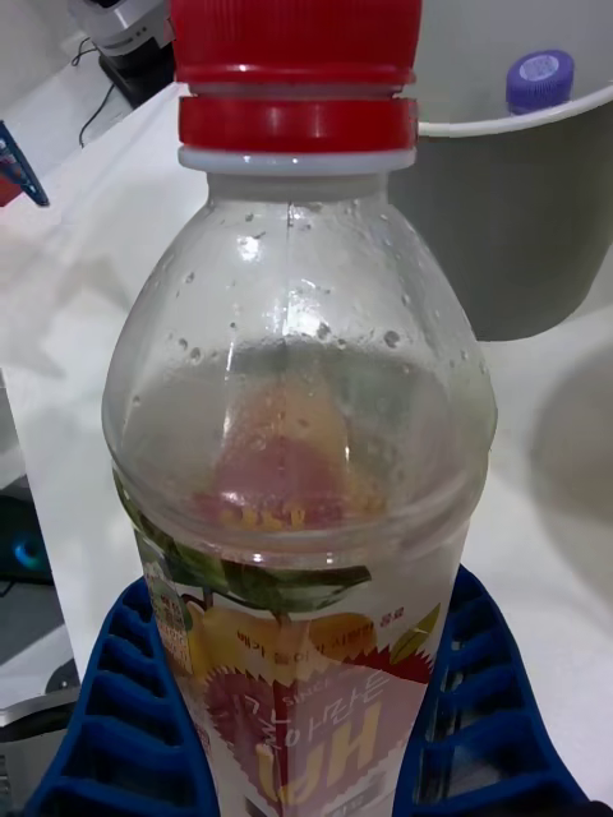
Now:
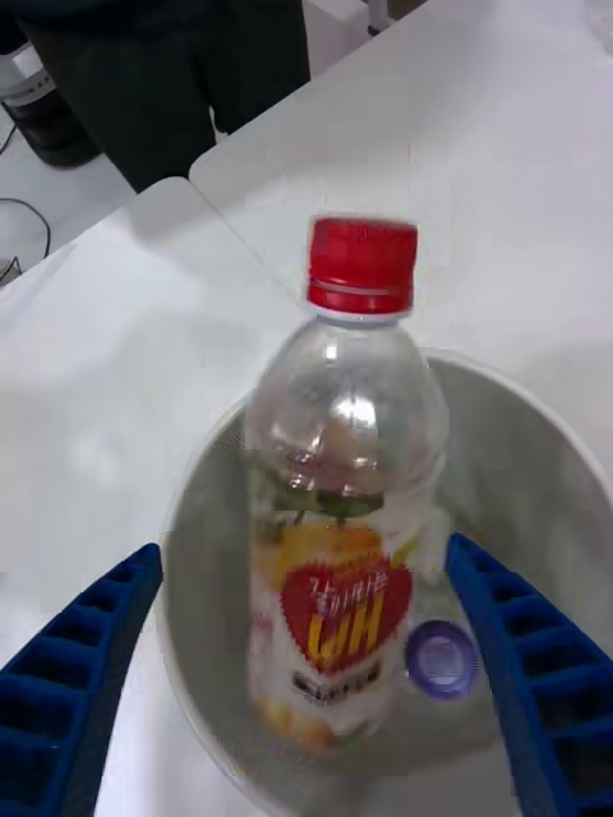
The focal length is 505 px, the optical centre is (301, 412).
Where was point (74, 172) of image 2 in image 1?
hidden
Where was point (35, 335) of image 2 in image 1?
[158, 140]
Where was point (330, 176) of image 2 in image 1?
out of view
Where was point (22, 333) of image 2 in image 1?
[146, 141]
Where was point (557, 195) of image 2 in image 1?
out of view
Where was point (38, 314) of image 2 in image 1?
[161, 125]
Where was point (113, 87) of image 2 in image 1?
out of view
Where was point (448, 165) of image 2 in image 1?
out of view
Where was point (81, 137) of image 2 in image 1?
hidden
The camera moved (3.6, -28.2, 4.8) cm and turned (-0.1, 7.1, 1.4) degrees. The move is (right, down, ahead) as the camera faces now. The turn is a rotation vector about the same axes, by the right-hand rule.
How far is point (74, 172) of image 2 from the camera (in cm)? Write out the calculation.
Match in image 1: hidden, so can't triangulate
Depth ~ 200.5 cm
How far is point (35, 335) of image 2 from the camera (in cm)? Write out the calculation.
Match in image 1: (158, 140)
Lens distortion: small
Corrected for the turn = (158, 140) rotated by (0.1, -7.1, -1.4) degrees = (80, 131)
Disparity in y = 131 - 335 = -204 px
Pixels from centre = 131 - 412 = -281 px
Depth = (focal length * move down - pixels from centre * move ahead) / disparity = (505 * (-28.2) - (-281) * 4.8) / (-204) = (-14241 - (-1348.8)) / (-204) = -12892.2 / (-204) = 63.2 cm
